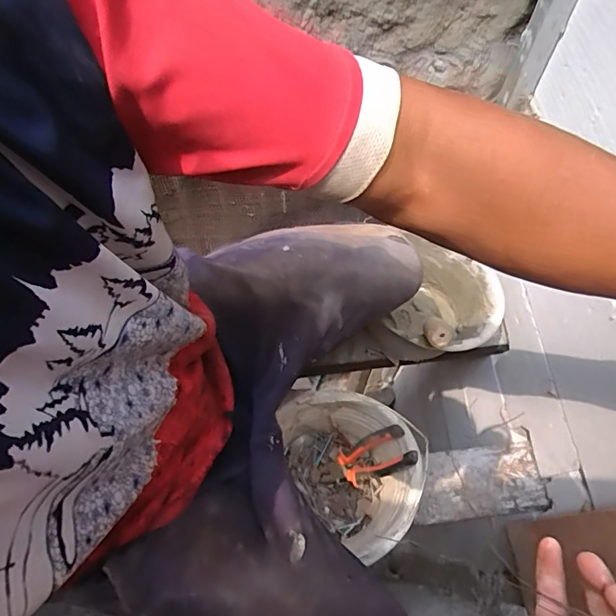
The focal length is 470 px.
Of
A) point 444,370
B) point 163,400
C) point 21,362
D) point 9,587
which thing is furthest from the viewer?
point 444,370

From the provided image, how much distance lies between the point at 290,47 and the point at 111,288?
157 millimetres

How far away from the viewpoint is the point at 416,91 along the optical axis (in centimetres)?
25.3

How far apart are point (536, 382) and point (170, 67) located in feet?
2.621

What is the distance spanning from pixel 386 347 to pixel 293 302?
36.4cm

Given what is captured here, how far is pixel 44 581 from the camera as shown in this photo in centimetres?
27.3

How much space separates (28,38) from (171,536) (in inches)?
17.40

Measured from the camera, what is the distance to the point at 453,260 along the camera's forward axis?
86.0 centimetres

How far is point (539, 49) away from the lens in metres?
0.719

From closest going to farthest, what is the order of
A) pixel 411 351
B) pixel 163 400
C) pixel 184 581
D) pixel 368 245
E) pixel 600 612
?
pixel 600 612 → pixel 163 400 → pixel 184 581 → pixel 368 245 → pixel 411 351

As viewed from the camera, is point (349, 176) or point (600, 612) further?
point (600, 612)

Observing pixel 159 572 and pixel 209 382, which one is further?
pixel 209 382

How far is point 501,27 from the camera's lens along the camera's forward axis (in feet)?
2.384

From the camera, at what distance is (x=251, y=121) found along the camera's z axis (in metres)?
0.223

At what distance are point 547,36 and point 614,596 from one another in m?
0.730

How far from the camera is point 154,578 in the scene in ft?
1.442

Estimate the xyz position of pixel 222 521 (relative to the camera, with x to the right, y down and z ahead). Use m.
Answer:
(-0.090, 0.226, 0.492)

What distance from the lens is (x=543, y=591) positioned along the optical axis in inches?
11.61

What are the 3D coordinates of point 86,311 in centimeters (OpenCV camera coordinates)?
(-11.8, 0.2, 24.8)

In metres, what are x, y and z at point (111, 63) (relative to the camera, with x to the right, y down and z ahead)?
(-0.084, -0.105, 0.200)

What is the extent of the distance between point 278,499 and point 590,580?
31.9 cm

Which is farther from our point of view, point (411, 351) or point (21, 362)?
point (411, 351)

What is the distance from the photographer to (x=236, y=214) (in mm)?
997
